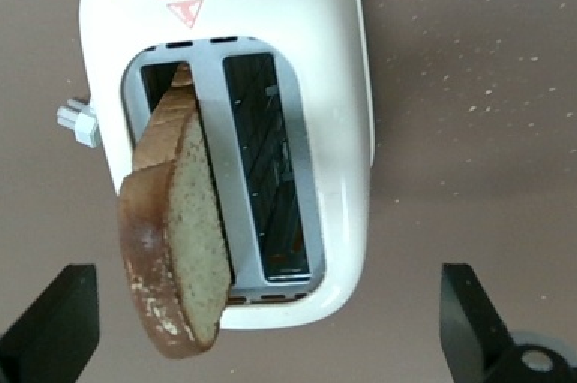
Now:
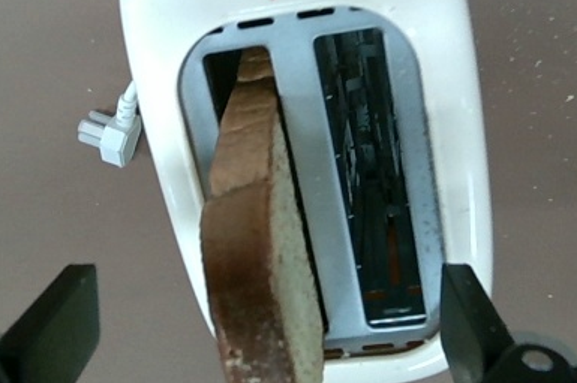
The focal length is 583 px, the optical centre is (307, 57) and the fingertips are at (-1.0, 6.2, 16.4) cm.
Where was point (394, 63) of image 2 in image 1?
[282, 80]
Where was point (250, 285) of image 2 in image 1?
[149, 232]
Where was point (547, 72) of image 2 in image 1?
[453, 86]
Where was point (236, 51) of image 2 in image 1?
[167, 64]
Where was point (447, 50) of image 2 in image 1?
[321, 72]
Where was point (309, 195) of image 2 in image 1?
[220, 176]
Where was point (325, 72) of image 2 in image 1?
[232, 84]
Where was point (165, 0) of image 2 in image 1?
[112, 24]
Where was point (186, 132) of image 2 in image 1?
[127, 123]
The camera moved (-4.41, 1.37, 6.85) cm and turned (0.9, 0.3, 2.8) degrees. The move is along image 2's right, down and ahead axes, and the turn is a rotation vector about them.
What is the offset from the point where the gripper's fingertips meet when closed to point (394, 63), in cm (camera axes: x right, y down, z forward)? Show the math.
Match in image 1: (282, 80)
Lens distortion: small
Without the rotation = (282, 80) rotated by (-0.9, -0.3, -2.8) degrees = (280, 90)
Parallax in x = 280 − 394 = -114 px
Pixels from centre = 280 − 307 = -27 px
Depth = (focal length × move right − pixels from centre × move ahead) / parallax = (583 × (-4.41) − (-27) × 6.85) / (-114) = (-2571.03 − (-184.95)) / (-114) = -2386.08 / (-114) = 20.9 cm
Right of the camera = (x − centre x) × depth / focal length = (394 − 307) × 20.9 / 583 = 3.1 cm
Down from the camera = (y − centre y) × depth / focal length = (63 − 57) × 20.9 / 583 = 0.2 cm
Offset = (right, down, depth) − fingertips = (3.1, 0.2, 20.9) − (-1.0, 6.2, 16.4) = (4.1, -6.0, 4.5) cm
If I closed now, would that point be between the fingertips? no
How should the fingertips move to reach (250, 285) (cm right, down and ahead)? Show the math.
Match in image 1: (149, 232)
Lens distortion: small
Without the rotation = (149, 232) rotated by (-0.9, -0.3, -2.8) degrees = (154, 250)
Parallax in x = 154 − 250 = -96 px
Pixels from centre = 154 − 307 = -153 px
Depth = (focal length × move right − pixels from centre × move ahead) / parallax = (583 × (-4.41) − (-153) × 6.85) / (-96) = (-2571.03 − (-1048.05)) / (-96) = -1522.98 / (-96) = 15.9 cm
Right of the camera = (x − centre x) × depth / focal length = (250 − 307) × 15.9 / 583 = -1.6 cm
Down from the camera = (y − centre y) × depth / focal length = (285 − 57) × 15.9 / 583 = 6.2 cm
Offset = (right, down, depth) − fingertips = (-1.6, 6.2, 15.9) − (-1.0, 6.2, 16.4) = (-0.6, 0.0, -0.5) cm
If I closed now, would that point be between the fingertips? yes
